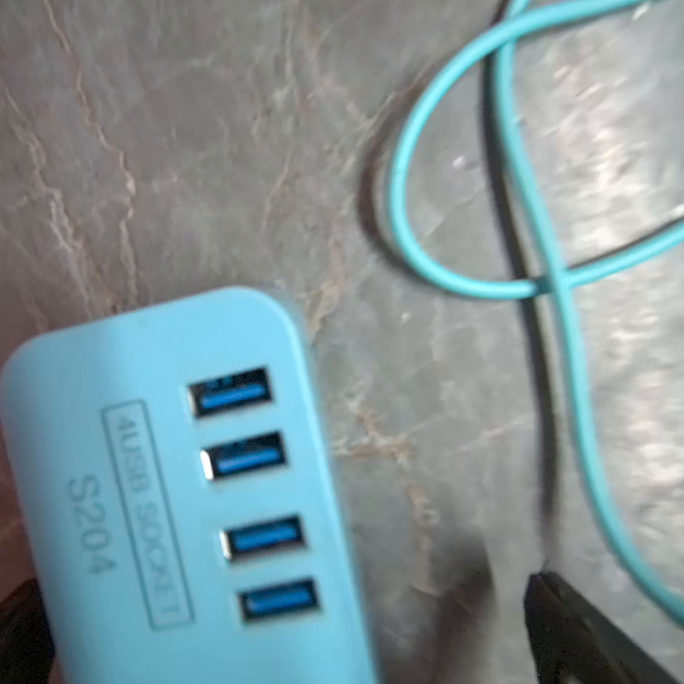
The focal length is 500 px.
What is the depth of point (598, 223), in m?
0.102
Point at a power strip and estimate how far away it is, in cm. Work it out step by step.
Pixel: (169, 455)
Edge pixels: (40, 586), (342, 520)
Size in pixels = sqrt((342 - 40)^2 + (586 - 520)^2) = 309 px
True size ≈ 4.9 cm
Distance from the camera = focal length * true size / size in pixels = 500 * 4.9 / 309 = 7.9 cm
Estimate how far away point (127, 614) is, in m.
0.078
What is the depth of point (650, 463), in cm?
10.4
